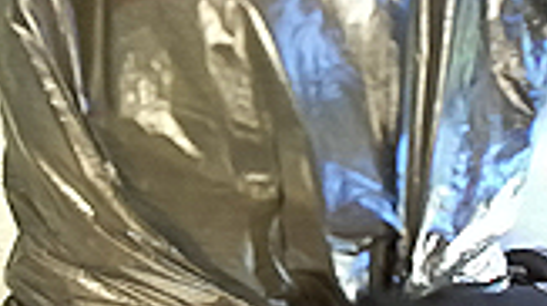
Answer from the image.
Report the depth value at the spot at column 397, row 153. Close to 12.8 centimeters.
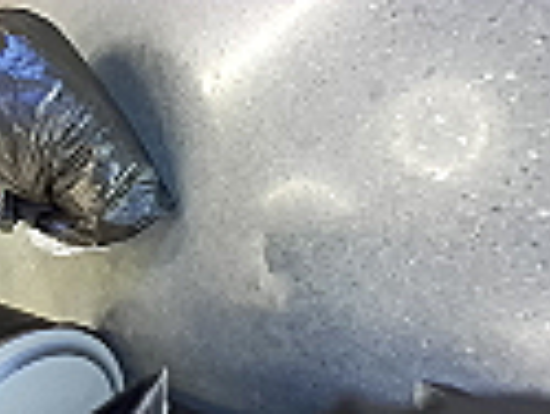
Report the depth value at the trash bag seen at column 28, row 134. Close to 42.8 centimeters.
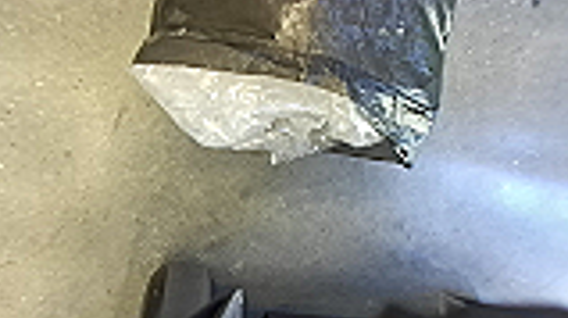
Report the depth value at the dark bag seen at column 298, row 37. Close to 22.1 centimeters.
